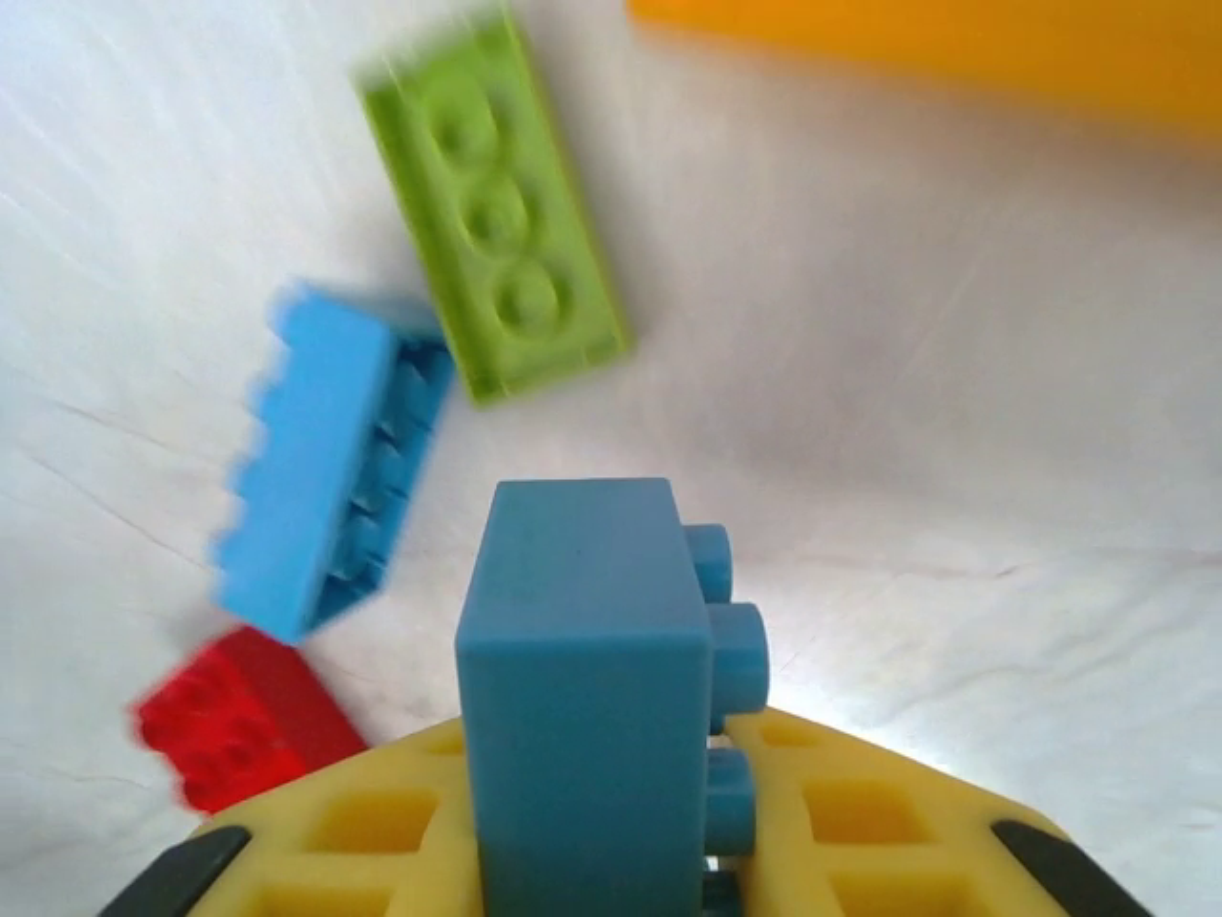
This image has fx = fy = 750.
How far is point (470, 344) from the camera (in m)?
0.14
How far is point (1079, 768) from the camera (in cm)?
13.6
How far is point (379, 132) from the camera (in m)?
0.14
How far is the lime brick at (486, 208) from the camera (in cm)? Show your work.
True span ≈ 3.2 cm
Endpoints: (411, 236), (578, 175)
Apparent span = √((578 - 411)² + (236 - 175)²) = 178 px
Depth = focal length · true span / apparent span = 750 · 3.2 / 178 = 13.5 cm
